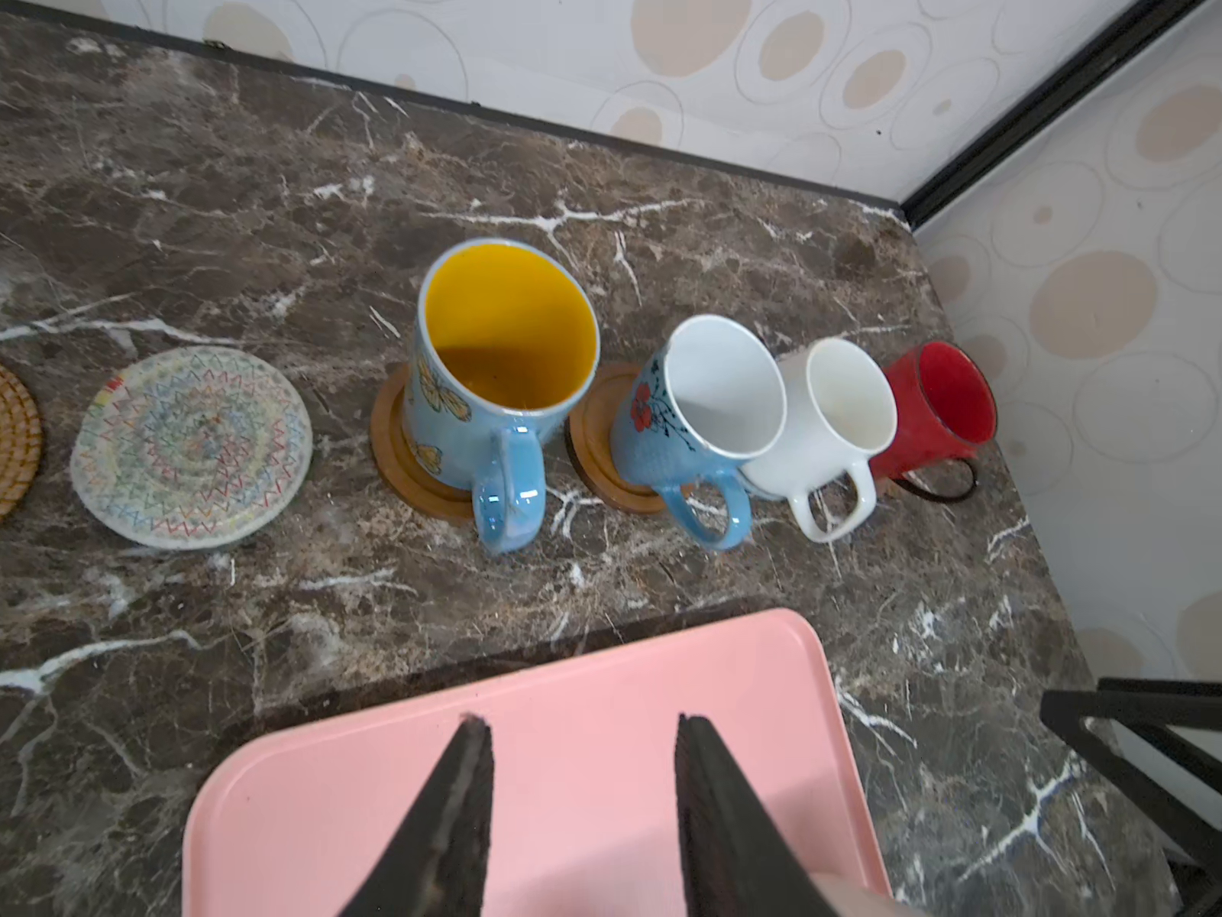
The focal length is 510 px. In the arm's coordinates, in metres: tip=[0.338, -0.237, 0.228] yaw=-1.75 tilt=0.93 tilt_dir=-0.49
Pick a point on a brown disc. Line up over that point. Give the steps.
Brown disc: at (418, 488)
Where the gripper would land: (428, 717)
Gap right in the picture ≈ -0.019 m
Gap up in the picture ≈ 0.116 m
Picture right, in the arm's axes = (cos(yaw), sin(yaw)) = (cos(-1.75), sin(-1.75)) = (-0.178, -0.984)
Picture up, in the arm's axes = (-sin(yaw), cos(yaw)) = (0.984, -0.178)
Move = gap right × picture right + gap up × picture up = -0.019 × (-0.178, -0.984) + 0.116 × (0.984, -0.178) = (0.118, -0.002) m
Goal = tip + move = (0.338, -0.237) + (0.118, -0.002) = (0.456, -0.239) m
Distance to move = √(0.118² + (-0.002)²) = 0.118 m
Lined up before moving (within 0.02 m)? 0.118 ≥ 0.02, so no
